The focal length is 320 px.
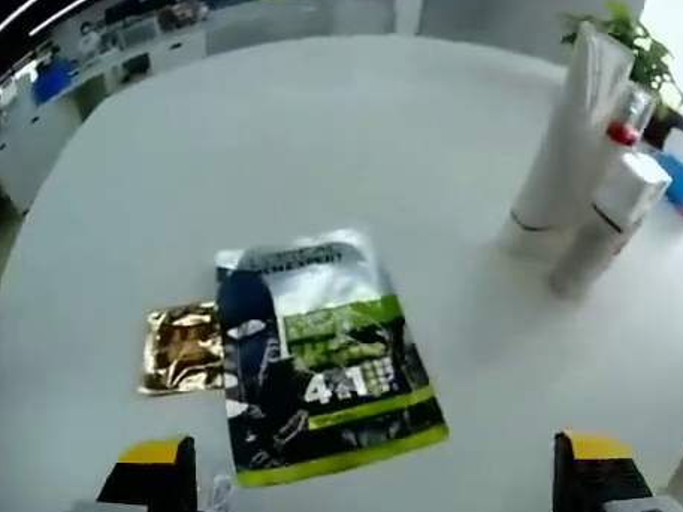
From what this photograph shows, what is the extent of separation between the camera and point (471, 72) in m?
0.593

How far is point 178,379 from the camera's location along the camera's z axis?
166 mm

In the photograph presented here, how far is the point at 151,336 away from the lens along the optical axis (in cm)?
18.5

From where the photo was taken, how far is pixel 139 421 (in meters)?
0.147

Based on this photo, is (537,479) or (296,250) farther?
(296,250)

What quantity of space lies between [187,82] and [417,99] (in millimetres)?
495

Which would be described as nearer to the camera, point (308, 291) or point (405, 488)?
point (405, 488)

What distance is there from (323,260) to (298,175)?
11.1 centimetres

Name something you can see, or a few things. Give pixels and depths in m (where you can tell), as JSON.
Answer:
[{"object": "plant", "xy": [635, 42]}, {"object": "flat green-and-black sachet", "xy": [319, 356], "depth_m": 0.176}, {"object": "pump bottle", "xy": [620, 161]}, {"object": "small bottle", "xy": [588, 244], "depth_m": 0.161}, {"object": "gold foil packet", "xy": [184, 348], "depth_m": 0.180}, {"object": "white counter", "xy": [304, 132], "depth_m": 0.351}]

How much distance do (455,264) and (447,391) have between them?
96 millimetres

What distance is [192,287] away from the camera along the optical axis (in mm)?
211

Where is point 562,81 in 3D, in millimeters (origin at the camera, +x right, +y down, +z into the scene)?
(717, -636, 760)

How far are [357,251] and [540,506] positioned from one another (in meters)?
0.209

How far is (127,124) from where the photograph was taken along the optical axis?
0.451 metres

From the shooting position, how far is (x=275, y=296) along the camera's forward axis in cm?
20.3

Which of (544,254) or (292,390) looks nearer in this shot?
(292,390)

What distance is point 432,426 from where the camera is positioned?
0.148 m

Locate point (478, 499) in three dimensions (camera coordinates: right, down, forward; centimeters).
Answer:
(7.2, 12.6, 11.8)
